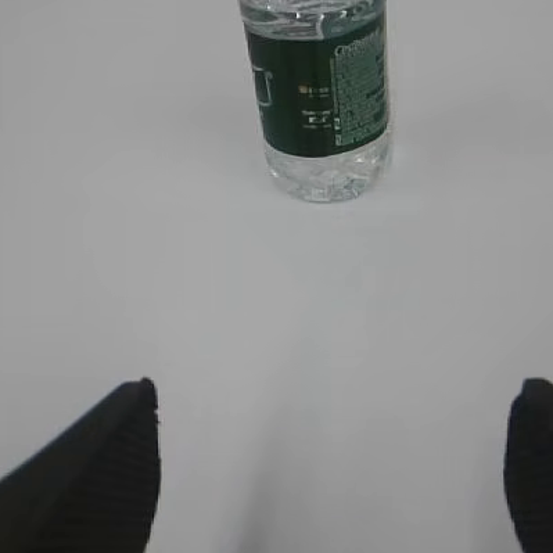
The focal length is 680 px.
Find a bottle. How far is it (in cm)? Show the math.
Position in the image: (315, 88)
Opposite edges: (254, 80), (387, 76)
Span in pixels = √((387 − 254)² + (80 − 76)²) = 133 px
True span ≈ 5.6 cm
Depth = focal length × true span ÷ span in pixels = 680 × 5.6 ÷ 133 = 28.6 cm
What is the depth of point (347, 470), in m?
0.21
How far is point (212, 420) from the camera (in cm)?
23.1
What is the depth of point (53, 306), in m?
0.28
